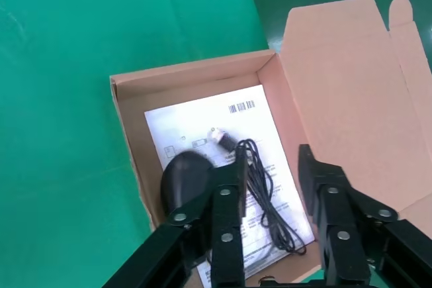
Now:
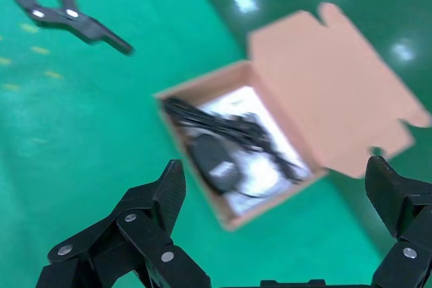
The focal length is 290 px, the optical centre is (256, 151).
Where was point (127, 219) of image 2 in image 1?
on the gripper
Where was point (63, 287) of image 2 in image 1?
on the gripper
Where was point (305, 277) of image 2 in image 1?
out of view
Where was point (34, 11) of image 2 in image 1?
out of view
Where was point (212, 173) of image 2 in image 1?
hidden
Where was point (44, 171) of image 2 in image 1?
out of view
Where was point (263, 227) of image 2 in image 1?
out of view
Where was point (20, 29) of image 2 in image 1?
out of view
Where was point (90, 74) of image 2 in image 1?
out of view
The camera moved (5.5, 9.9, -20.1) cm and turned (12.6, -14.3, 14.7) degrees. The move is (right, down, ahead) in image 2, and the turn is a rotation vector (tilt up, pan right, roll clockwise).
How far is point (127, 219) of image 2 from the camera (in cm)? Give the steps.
Match in image 1: it moves with the camera, so can't triangulate
Estimated depth ≈ 9.8 cm
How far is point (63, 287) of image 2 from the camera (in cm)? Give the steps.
Match in image 1: it moves with the camera, so can't triangulate
Estimated depth ≈ 7.4 cm
